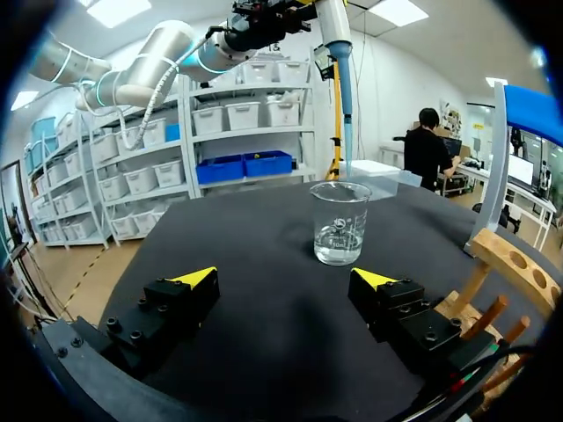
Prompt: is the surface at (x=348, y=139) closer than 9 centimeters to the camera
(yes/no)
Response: no

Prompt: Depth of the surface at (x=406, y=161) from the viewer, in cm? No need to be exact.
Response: 133 centimeters

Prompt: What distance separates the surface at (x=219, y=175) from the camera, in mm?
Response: 1488 millimeters

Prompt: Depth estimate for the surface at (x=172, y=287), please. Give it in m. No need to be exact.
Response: 0.07 meters

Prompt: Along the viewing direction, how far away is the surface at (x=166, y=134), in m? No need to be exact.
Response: 1.34 meters

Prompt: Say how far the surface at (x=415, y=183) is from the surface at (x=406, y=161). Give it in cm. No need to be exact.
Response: 122 centimeters

